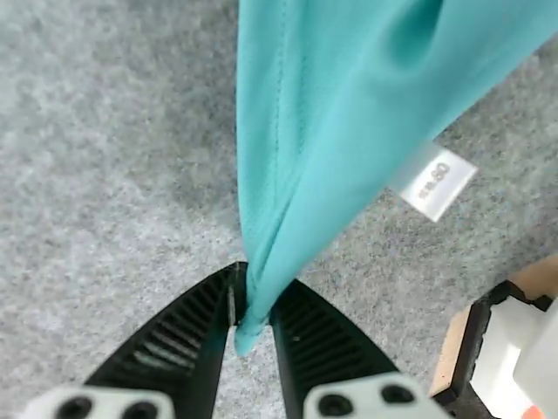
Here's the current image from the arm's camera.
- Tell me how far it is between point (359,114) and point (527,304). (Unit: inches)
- Approximately 4.7in.
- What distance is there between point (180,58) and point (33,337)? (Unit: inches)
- Approximately 4.3in.
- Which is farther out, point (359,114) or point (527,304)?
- Point (527,304).
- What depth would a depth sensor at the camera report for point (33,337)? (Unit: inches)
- Approximately 5.5in.
